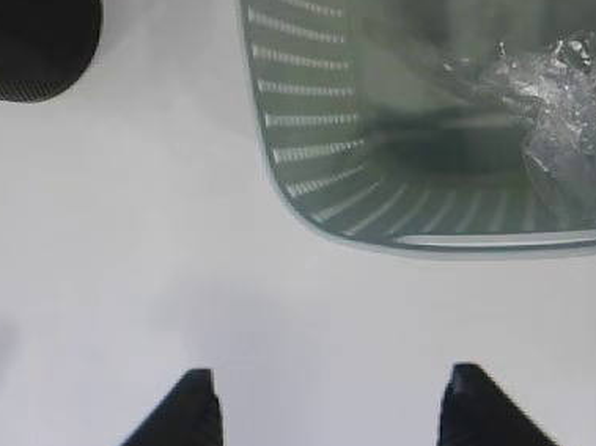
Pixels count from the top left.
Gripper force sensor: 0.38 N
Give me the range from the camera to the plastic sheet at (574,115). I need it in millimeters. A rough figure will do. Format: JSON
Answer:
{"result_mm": 248}
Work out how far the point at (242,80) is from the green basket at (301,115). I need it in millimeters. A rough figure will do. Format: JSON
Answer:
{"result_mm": 78}
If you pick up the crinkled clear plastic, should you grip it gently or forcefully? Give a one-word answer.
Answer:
Gently
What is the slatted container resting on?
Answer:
The slatted container is resting on a white surface.
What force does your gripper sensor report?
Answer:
Your gripper force sensor reports 0.38 N.
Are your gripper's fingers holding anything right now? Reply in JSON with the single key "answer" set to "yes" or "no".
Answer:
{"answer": "no"}
